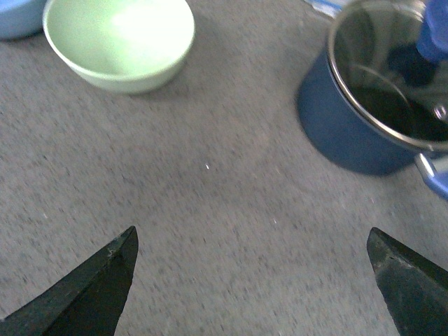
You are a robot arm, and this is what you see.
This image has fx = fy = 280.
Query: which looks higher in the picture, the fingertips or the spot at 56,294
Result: the fingertips
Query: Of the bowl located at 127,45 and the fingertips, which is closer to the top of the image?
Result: the bowl located at 127,45
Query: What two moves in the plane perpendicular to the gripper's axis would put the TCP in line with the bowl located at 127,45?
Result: left 0.12 metres / up 0.04 metres
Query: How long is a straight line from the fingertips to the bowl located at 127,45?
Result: 0.30 metres
